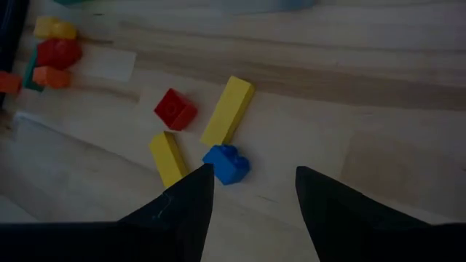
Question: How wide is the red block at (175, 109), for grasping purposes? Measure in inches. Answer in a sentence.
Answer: From the image, the width of the red block at (175, 109) is estimated at 1.5 in.

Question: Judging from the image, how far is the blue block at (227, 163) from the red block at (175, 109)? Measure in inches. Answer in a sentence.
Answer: The Euclidean distance from the blue block at (227, 163) to the red block at (175, 109) measures 3.4 in.

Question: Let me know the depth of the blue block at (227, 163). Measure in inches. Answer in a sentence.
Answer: The range from the camera to the blue block at (227, 163) is 7.9 in.

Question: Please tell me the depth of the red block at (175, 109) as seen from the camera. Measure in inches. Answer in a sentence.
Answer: The camera depth at the red block at (175, 109) is 9.6 in.

